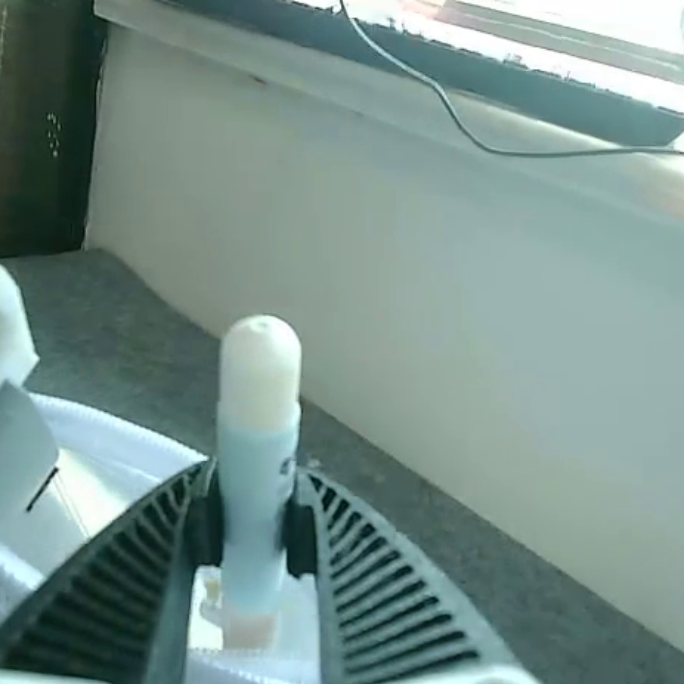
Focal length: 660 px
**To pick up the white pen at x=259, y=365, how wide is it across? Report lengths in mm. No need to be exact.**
13

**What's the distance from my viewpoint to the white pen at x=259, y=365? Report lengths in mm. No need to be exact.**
107

